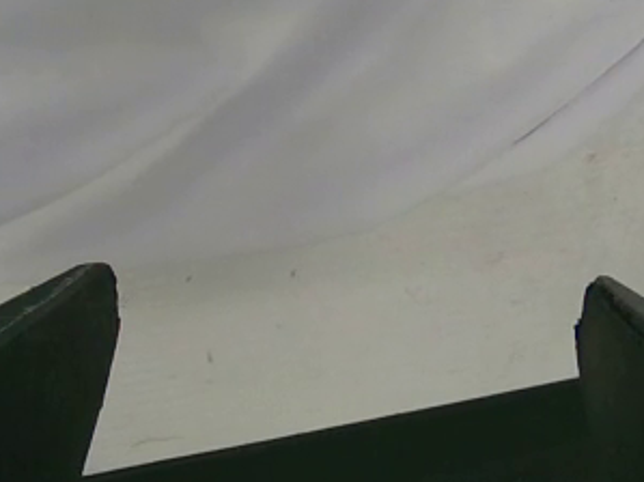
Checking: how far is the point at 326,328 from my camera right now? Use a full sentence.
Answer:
The camera is separated from the point at 326,328 by 298 millimeters.
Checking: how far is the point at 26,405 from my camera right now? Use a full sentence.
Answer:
The camera is separated from the point at 26,405 by 116 millimeters.
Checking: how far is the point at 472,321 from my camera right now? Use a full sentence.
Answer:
The camera is separated from the point at 472,321 by 323 millimeters.
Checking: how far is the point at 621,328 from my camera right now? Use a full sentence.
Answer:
The camera is separated from the point at 621,328 by 121 millimeters.
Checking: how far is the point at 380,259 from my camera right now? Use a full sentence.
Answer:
The camera is separated from the point at 380,259 by 291 millimeters.
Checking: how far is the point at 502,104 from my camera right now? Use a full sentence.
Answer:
The camera is separated from the point at 502,104 by 275 millimeters.
